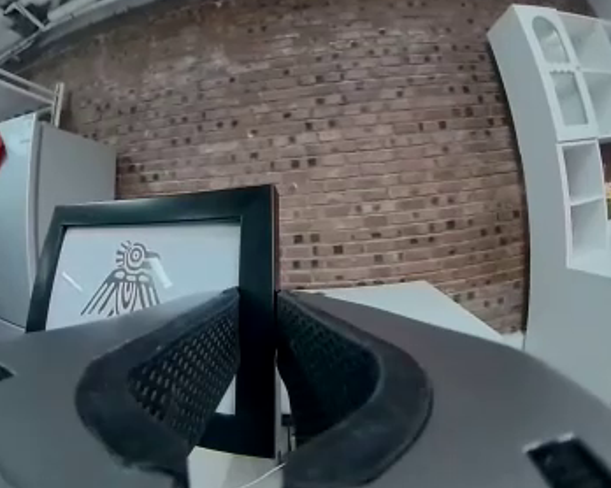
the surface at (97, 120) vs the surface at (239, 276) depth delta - 105.2cm
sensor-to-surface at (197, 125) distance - 116.9cm
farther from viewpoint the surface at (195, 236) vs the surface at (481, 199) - the surface at (481, 199)
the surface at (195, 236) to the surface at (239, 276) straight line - 2.9cm
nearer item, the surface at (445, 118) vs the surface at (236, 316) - the surface at (236, 316)
